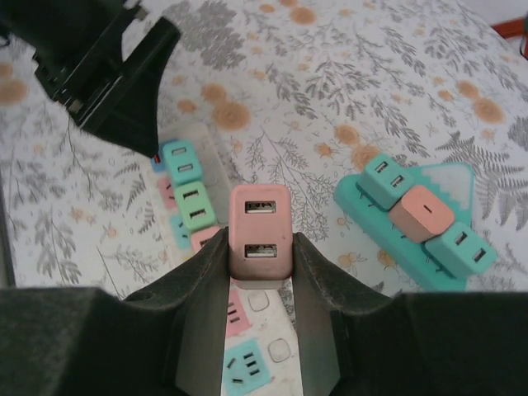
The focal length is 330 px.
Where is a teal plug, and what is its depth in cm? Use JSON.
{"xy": [459, 249], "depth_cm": 25.6}
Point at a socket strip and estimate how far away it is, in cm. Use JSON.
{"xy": [270, 330], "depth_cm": 26.4}
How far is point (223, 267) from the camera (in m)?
0.098
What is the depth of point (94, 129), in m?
0.236
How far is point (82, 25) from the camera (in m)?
0.213
